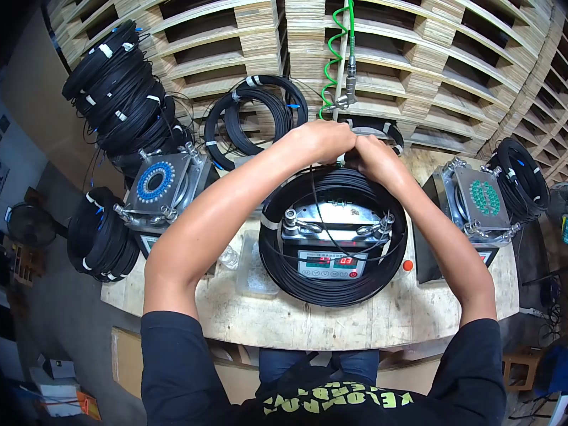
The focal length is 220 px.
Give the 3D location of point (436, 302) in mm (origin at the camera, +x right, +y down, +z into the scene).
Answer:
(480, 287, 524)

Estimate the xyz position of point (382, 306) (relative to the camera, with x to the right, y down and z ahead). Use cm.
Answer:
(28.4, 27.4, 54.8)

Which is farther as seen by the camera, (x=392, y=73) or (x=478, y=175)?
(x=392, y=73)

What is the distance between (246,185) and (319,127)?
0.137 metres

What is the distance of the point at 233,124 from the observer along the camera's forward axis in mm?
797

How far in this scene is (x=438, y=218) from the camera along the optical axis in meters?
0.272

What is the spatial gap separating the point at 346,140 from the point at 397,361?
44.20 inches

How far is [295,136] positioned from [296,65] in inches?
21.70

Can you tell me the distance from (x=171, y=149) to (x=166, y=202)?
14.73 inches

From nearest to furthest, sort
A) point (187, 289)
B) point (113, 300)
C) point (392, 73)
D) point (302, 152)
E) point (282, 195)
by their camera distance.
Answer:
point (187, 289) → point (302, 152) → point (282, 195) → point (113, 300) → point (392, 73)

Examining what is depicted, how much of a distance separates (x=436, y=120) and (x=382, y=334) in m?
0.925

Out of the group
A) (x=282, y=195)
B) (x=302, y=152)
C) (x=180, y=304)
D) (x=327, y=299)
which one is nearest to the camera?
(x=180, y=304)

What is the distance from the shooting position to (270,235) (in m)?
0.414

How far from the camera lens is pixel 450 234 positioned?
26.1 centimetres

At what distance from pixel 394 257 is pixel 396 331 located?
0.966 feet

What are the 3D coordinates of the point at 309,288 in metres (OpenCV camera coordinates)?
(0.057, 0.171, 0.468)

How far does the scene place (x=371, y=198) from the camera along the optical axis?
35.9 centimetres

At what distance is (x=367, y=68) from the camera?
712mm

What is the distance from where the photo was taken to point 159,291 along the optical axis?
7.88 inches

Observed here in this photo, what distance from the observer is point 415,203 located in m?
0.280

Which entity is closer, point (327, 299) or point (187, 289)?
point (187, 289)

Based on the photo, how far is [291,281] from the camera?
1.518 feet

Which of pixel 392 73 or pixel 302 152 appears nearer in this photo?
pixel 302 152
